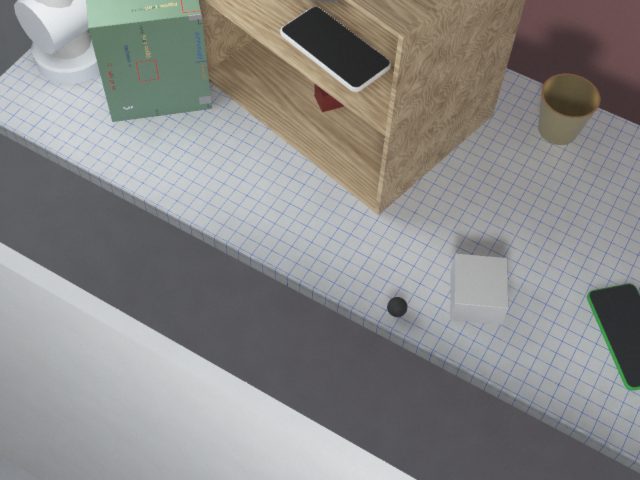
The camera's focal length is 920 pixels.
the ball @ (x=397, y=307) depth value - 1.27 m.
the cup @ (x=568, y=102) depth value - 1.47 m.
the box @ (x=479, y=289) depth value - 1.26 m.
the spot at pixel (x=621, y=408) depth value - 1.22 m.
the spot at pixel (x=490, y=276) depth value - 1.27 m.
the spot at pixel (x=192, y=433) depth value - 1.09 m.
